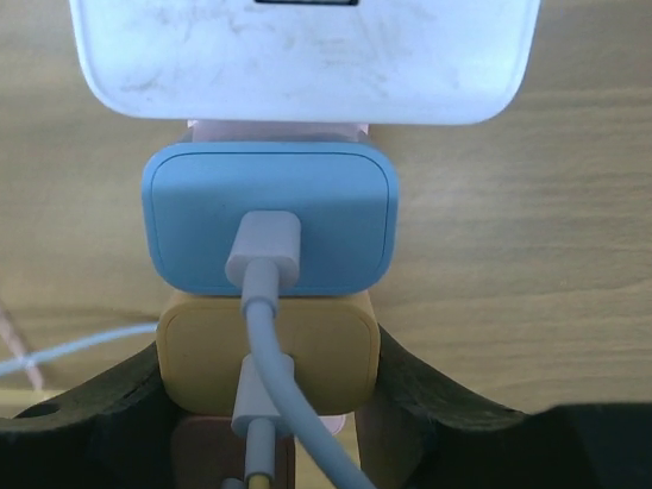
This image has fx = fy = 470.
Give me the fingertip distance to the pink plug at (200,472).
approx. 2.2 inches
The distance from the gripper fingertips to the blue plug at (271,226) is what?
approx. 2.8 inches
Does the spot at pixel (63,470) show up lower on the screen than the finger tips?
yes
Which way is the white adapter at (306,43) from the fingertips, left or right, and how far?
0.3 inches to the right
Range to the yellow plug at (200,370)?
approx. 3.8 inches
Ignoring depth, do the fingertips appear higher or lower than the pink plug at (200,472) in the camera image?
higher
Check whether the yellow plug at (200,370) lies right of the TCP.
no
